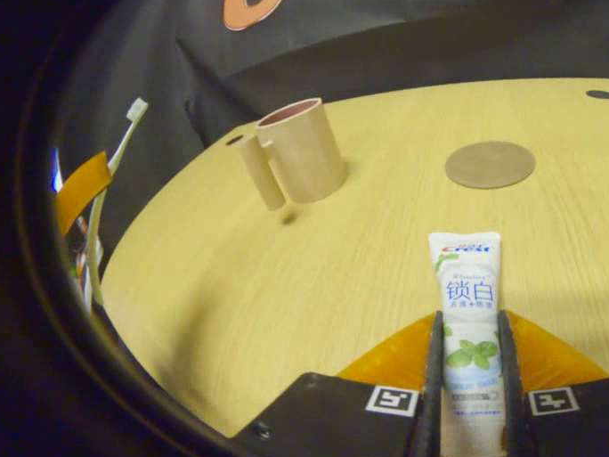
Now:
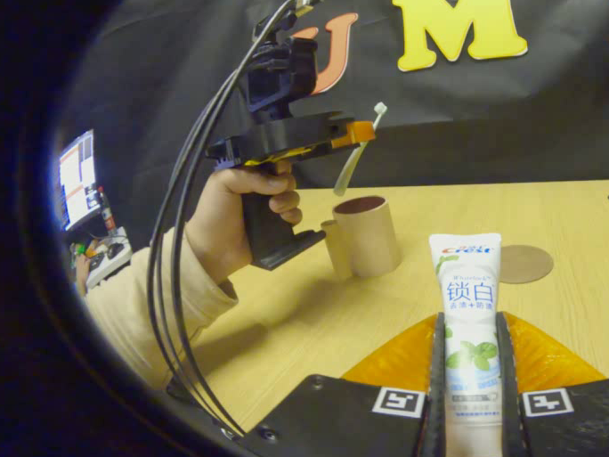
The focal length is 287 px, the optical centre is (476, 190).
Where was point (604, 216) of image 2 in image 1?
[587, 109]
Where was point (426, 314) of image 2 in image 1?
[382, 236]
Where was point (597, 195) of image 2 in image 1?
[574, 90]
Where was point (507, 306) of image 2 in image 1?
[484, 217]
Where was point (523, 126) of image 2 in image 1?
[484, 24]
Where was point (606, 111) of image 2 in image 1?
[579, 9]
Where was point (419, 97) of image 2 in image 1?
[367, 4]
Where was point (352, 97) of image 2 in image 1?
[292, 16]
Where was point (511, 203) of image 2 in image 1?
[476, 102]
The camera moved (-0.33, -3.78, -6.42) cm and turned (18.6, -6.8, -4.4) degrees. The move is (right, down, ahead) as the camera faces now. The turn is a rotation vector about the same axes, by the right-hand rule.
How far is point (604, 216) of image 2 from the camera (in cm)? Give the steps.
Same point in image 1: (587, 109)
Lens distortion: too large to triangulate
Estimated depth ≈ 45.2 cm
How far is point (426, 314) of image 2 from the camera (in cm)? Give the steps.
Same point in image 1: (382, 236)
Lens distortion: too large to triangulate
Estimated depth ≈ 26.0 cm
